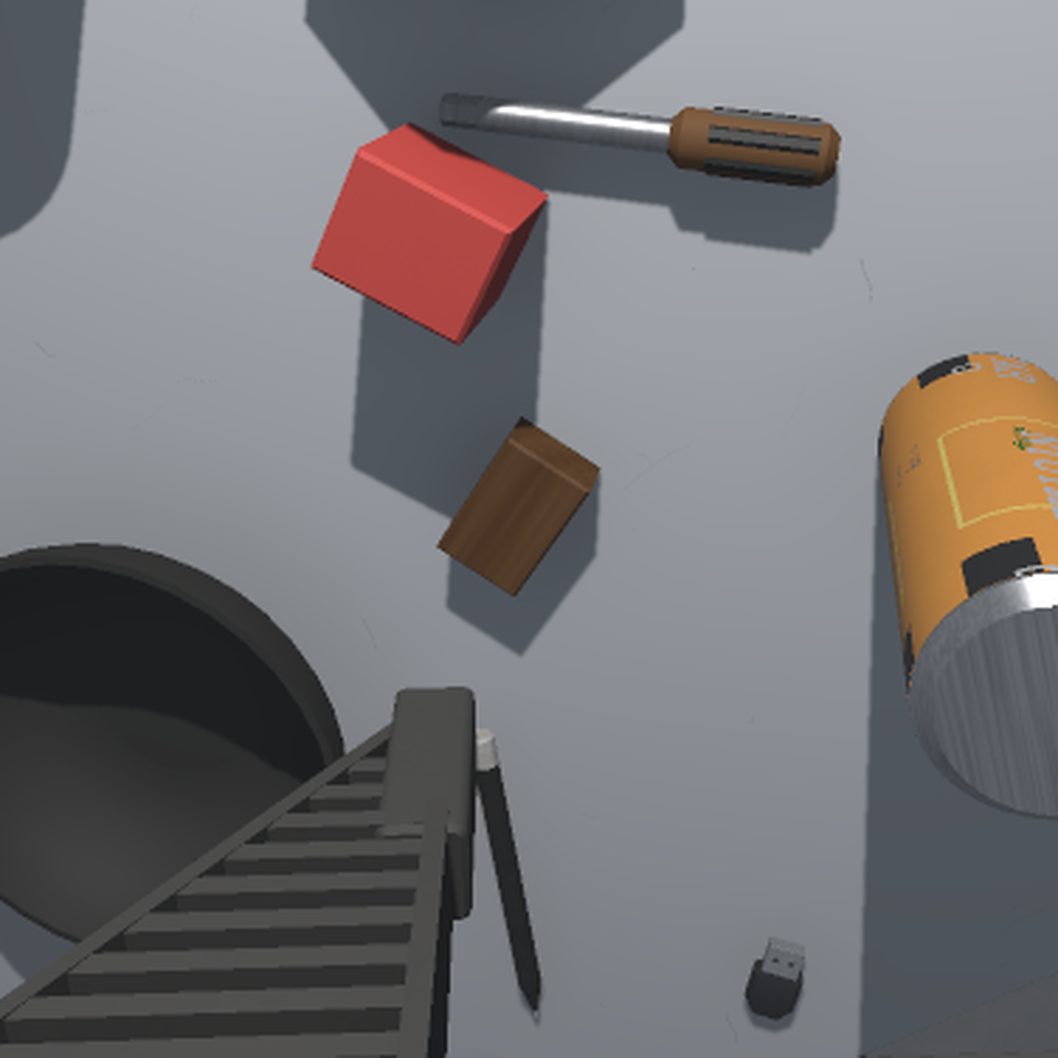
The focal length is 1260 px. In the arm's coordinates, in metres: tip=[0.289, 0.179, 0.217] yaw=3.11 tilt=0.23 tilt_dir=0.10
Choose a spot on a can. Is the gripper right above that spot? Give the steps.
Can: pixel (1034, 600)
Going straight down, the gripper lands at: (835, 198)
Offset right in the picture ≈ 0.034 m
Offset up in the picture ≈ -0.044 m
Picture right, in the arm's axes = (cos(yaw), sin(yaw)) = (cos(3.11), sin(3.11)) = (-1.000, 0.032)
Picture up, in the arm's axes = (-sin(yaw), cos(yaw)) = (-0.032, -1.000)
Move = offset right · picture right + offset up · picture up = 0.034 · (-1.000, 0.032) + (-0.044) · (-0.032, -1.000) = (-0.033, 0.045) m
Goal = tip + move = (0.289, 0.179) + (-0.033, 0.045) = (0.256, 0.224) m
Distance to move = √((-0.033)² + 0.045²) = 0.056 m
Lined up (within 0.02 m)? 0.056 ≥ 0.02, so no
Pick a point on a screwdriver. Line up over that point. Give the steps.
Screwdriver: pixel (676, 136)
Going straight down, the gripper lands at: (835, 198)
Offset right in the picture ≈ -0.041 m
Offset up in the picture ≈ 0.018 m
Picture right, in the arm's axes = (cos(yaw), sin(yaw)) = (cos(3.11), sin(3.11)) = (-1.000, 0.032)
Picture up, in the arm's axes = (-sin(yaw), cos(yaw)) = (-0.032, -1.000)
Move = offset right · picture right + offset up · picture up = -0.041 · (-1.000, 0.032) + 0.018 · (-0.032, -1.000) = (0.040, -0.019) m
Goal = tip + move = (0.289, 0.179) + (0.040, -0.019) = (0.329, 0.160) m
Distance to move = √(0.040² + (-0.019)²) = 0.044 m
Lined up already (within 0.02 m)? 0.044 ≥ 0.02, so no
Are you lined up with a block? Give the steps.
Block: pixel (429, 229)
Going straight down, the gripper lands at: (835, 198)
Offset right in the picture ≈ -0.098 m
Offset up in the picture ≈ 0.000 m
Picture right, in the arm's axes = (cos(yaw), sin(yaw)) = (cos(3.11), sin(3.11)) = (-1.000, 0.032)
Picture up, in the arm's axes = (-sin(yaw), cos(yaw)) = (-0.032, -1.000)
Move = offset right · picture right + offset up · picture up = -0.098 · (-1.000, 0.032) + 0.000 · (-0.032, -1.000) = (0.098, -0.003) m
Goal = tip + move = (0.289, 0.179) + (0.098, -0.003) = (0.387, 0.176) m
Distance to move = √(0.098² + (-0.003)²) = 0.098 m
Lined up (within 0.02 m)? 0.098 ≥ 0.02, so no
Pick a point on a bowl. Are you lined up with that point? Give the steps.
Bowl: pixel (97, 724)
Going straight down, the gripper lands at: (835, 198)
Offset right in the picture ≈ -0.243 m
Offset up in the picture ≈ -0.190 m
Picture right, in the arm's axes = (cos(yaw), sin(yaw)) = (cos(3.11), sin(3.11)) = (-1.000, 0.032)
Picture up, in the arm's axes = (-sin(yaw), cos(yaw)) = (-0.032, -1.000)
Move = offset right · picture right + offset up · picture up = -0.243 · (-1.000, 0.032) + (-0.190) · (-0.032, -1.000) = (0.249, 0.182) m
Goal = tip + move = (0.289, 0.179) + (0.249, 0.182) = (0.538, 0.361) m
Distance to move = √(0.249² + 0.182²) = 0.308 m
Lined up (within 0.02 m)? 0.308 ≥ 0.02, so no
